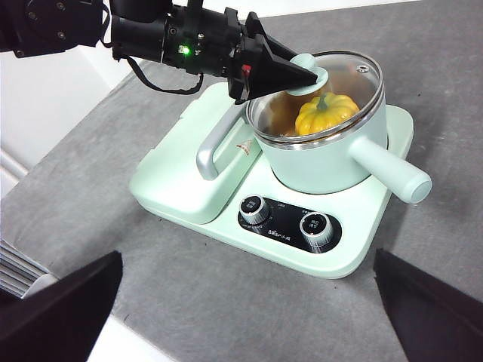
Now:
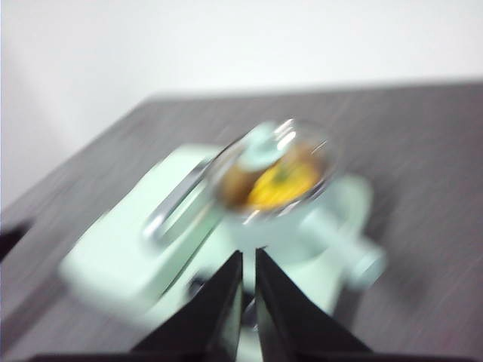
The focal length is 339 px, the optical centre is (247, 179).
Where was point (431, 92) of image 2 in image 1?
out of view
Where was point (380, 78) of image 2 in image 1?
out of view
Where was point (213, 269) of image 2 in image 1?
[261, 196]
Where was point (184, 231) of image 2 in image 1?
[231, 162]
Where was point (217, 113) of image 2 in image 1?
hidden
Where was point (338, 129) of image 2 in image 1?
[381, 53]
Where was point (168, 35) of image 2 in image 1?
out of view
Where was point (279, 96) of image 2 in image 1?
[315, 20]
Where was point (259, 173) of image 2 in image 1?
[303, 102]
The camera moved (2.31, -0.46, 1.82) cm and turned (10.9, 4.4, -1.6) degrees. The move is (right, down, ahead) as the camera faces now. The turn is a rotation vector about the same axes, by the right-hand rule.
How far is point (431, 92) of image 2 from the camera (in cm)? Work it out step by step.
Match in image 1: out of view, so can't triangulate
Depth by eye ≈ 66.4 cm
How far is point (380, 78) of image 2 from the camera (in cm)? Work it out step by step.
Match in image 1: out of view, so can't triangulate
Depth by eye ≈ 74.7 cm
